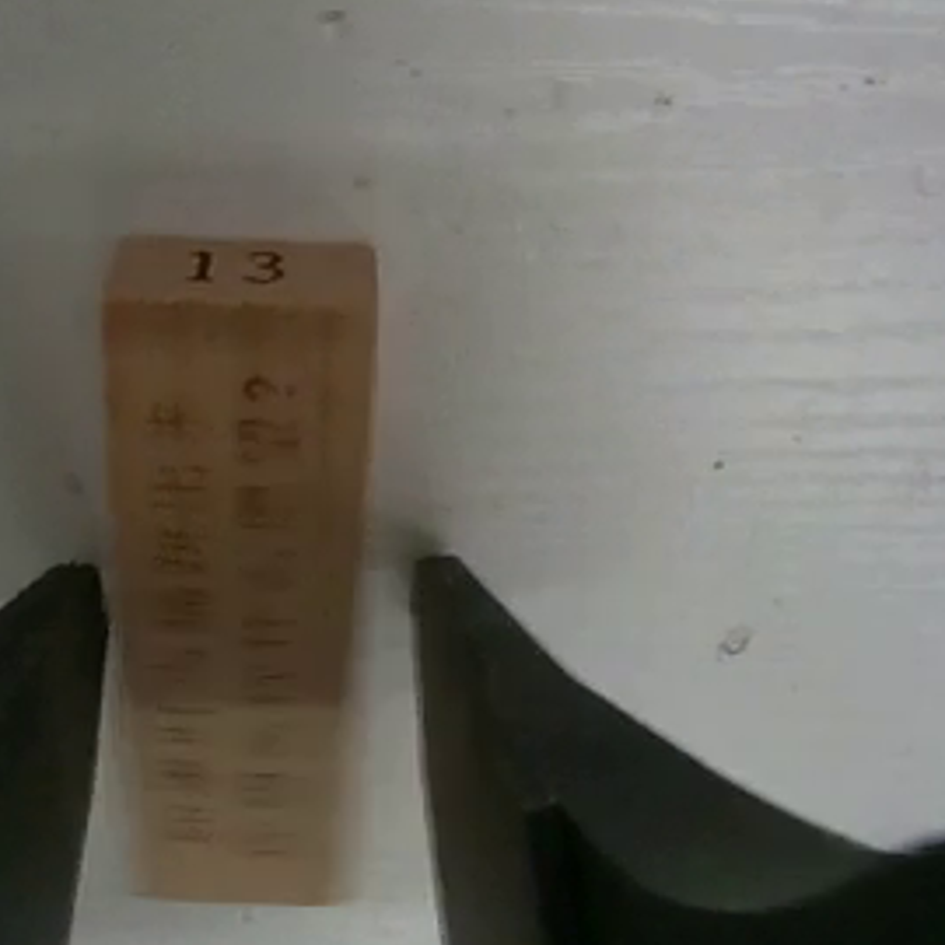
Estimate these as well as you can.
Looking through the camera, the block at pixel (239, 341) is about 12.4 cm away.
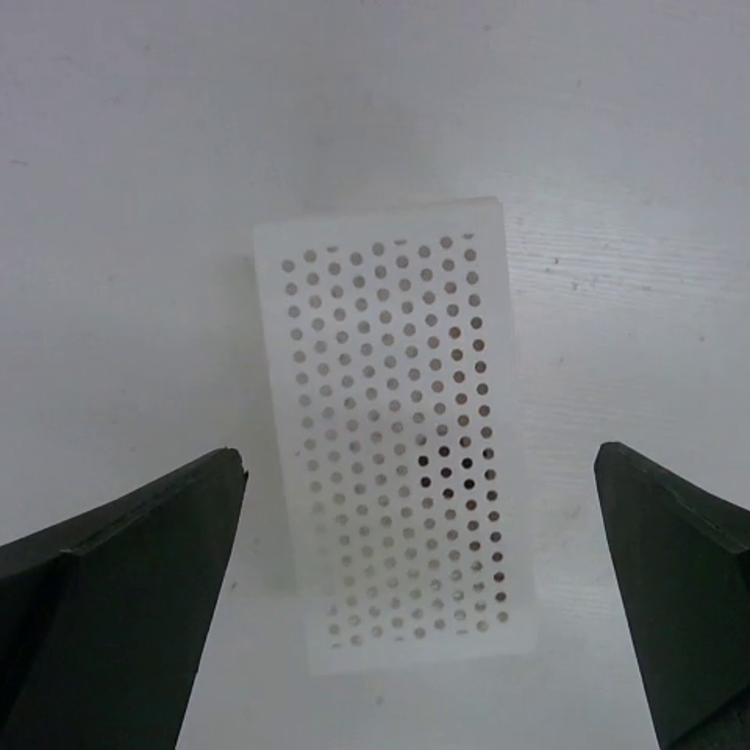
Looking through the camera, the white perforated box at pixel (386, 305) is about 24.8 cm away.
